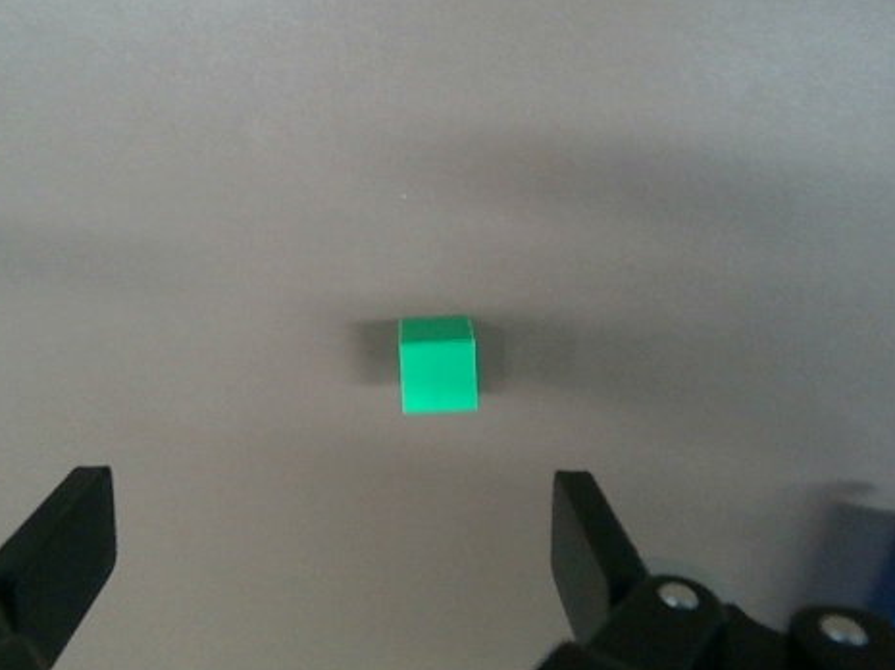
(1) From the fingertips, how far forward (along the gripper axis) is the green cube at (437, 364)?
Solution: 6 inches forward.
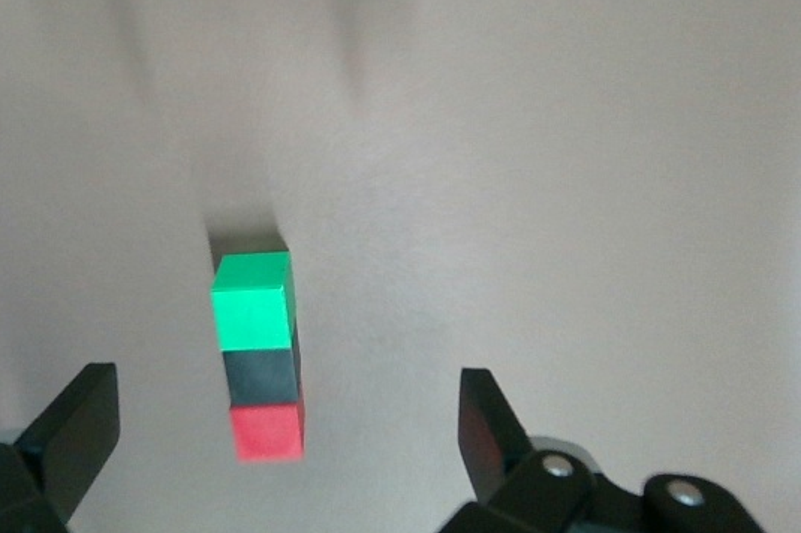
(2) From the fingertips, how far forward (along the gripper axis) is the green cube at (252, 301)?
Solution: 3 inches forward.
